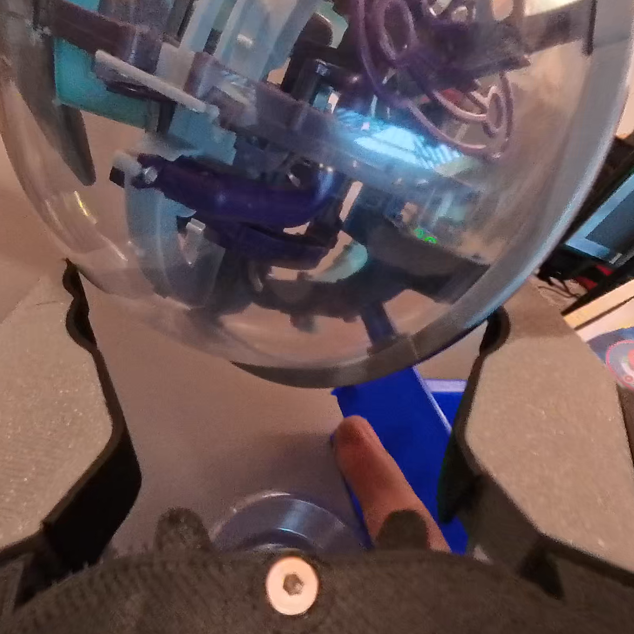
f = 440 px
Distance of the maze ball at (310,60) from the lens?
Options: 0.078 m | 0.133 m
0.078 m
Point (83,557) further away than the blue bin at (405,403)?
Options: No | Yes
No
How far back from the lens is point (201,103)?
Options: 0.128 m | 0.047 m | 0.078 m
0.078 m
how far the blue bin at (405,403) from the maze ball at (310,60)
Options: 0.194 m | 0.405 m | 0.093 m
0.194 m
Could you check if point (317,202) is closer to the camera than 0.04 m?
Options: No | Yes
No
